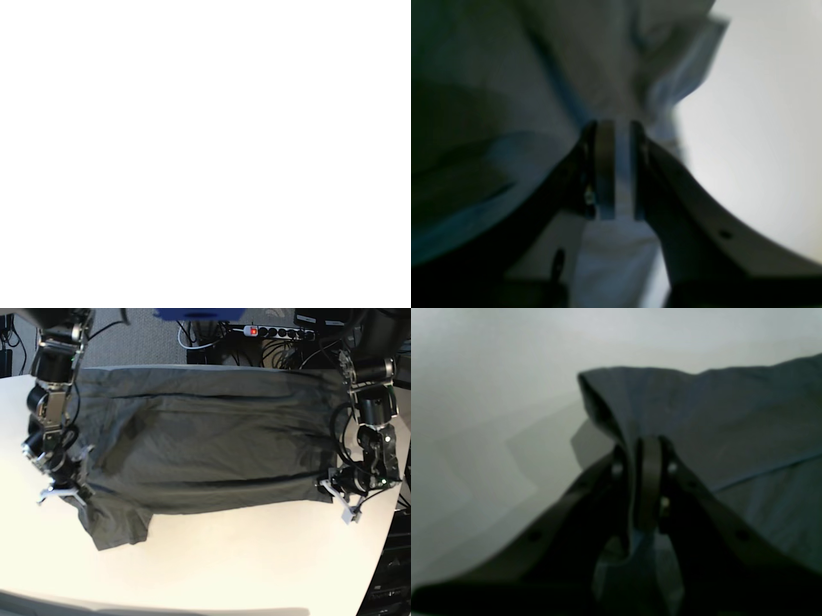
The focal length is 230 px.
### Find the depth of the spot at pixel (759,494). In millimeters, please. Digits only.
148

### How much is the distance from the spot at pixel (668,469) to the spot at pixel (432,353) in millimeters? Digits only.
130

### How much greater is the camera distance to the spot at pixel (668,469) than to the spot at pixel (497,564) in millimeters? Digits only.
33

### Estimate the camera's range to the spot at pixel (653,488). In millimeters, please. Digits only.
91

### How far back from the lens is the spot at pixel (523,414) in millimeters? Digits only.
131

